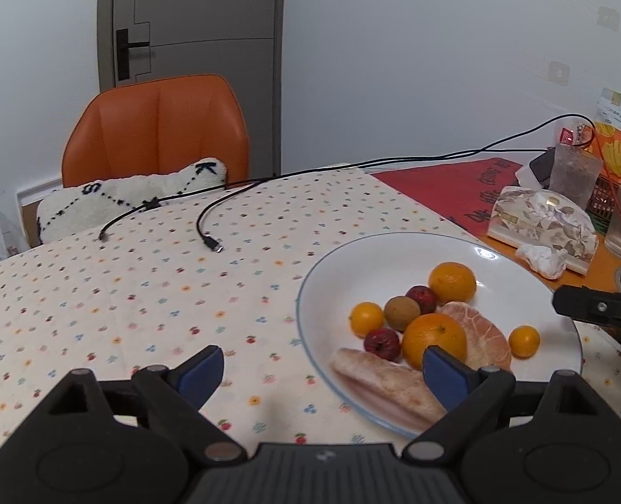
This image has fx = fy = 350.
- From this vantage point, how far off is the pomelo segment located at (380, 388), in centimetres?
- 17 centimetres
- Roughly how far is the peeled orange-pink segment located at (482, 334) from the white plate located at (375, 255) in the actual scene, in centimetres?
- 11 centimetres
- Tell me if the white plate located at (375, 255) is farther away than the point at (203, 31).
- No
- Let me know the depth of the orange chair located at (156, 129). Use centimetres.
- 76 centimetres
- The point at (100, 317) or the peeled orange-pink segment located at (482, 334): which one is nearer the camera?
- The peeled orange-pink segment located at (482, 334)
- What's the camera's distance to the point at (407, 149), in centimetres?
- 106 centimetres
